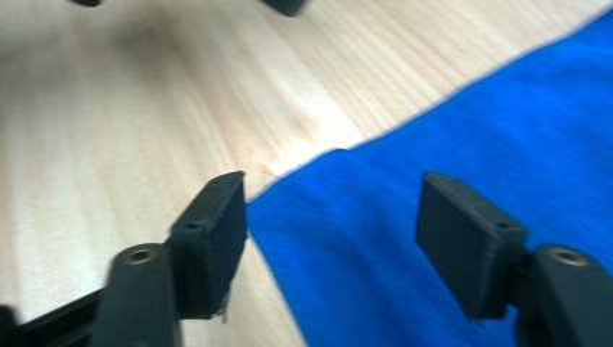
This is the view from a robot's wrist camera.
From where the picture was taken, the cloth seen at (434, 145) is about 6.5 inches away.
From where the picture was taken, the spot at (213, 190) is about 3.4 inches away.
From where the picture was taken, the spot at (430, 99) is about 7.2 inches away.
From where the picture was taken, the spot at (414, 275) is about 5.2 inches away.
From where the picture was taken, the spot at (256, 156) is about 6.6 inches away.
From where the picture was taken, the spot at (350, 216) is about 5.8 inches away.
